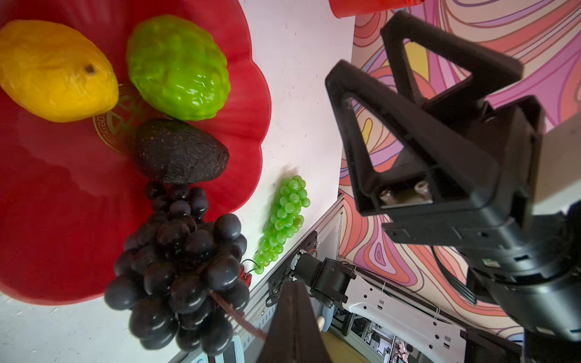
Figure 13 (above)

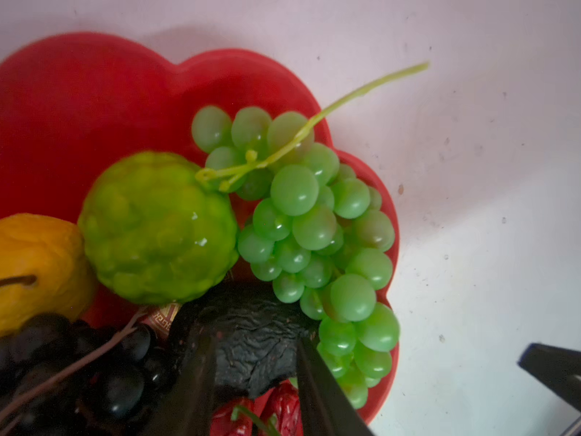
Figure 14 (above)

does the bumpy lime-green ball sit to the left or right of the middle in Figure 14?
left
